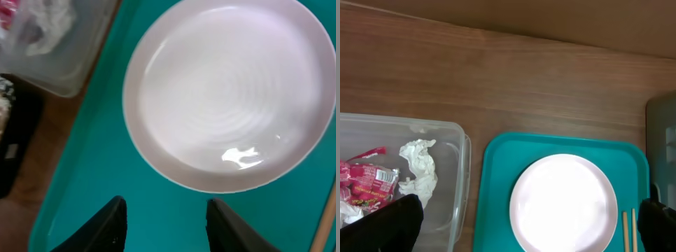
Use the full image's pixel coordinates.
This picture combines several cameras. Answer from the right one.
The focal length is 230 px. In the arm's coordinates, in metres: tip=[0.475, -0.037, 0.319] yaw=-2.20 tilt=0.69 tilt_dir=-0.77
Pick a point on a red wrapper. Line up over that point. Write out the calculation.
Red wrapper: pixel (348, 186)
Going straight down, the gripper lands at: (509, 184)
Offset right in the picture ≈ -0.260 m
Offset up in the picture ≈ -0.003 m
Picture right, in the arm's axes = (cos(yaw), sin(yaw)) = (cos(-2.20), sin(-2.20)) = (-0.589, -0.808)
Picture up, in the arm's axes = (-sin(yaw), cos(yaw)) = (0.808, -0.589)
Move = offset right · picture right + offset up · picture up = -0.260 · (-0.589, -0.808) + (-0.003) · (0.808, -0.589) = (0.151, 0.212) m
Goal = tip + move = (0.475, -0.037) + (0.151, 0.212) = (0.626, 0.175) m
Distance to move = √(0.151² + 0.212²) = 0.260 m
Lined up already (within 0.02 m)? 0.260 ≥ 0.02, so no
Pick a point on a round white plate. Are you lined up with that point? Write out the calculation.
Round white plate: pixel (563, 203)
Going straight down, the gripper lands at: (509, 184)
Offset right in the picture ≈ 0.095 m
Offset up in the picture ≈ -0.032 m
Picture right, in the arm's axes = (cos(yaw), sin(yaw)) = (cos(-2.20), sin(-2.20)) = (-0.589, -0.808)
Picture up, in the arm's axes = (-sin(yaw), cos(yaw)) = (0.808, -0.589)
Move = offset right · picture right + offset up · picture up = 0.095 · (-0.589, -0.808) + (-0.032) · (0.808, -0.589) = (-0.082, -0.058) m
Goal = tip + move = (0.475, -0.037) + (-0.082, -0.058) = (0.393, -0.095) m
Distance to move = √((-0.082)² + (-0.058)²) = 0.100 m
Lined up (within 0.02 m)? 0.100 ≥ 0.02, so no
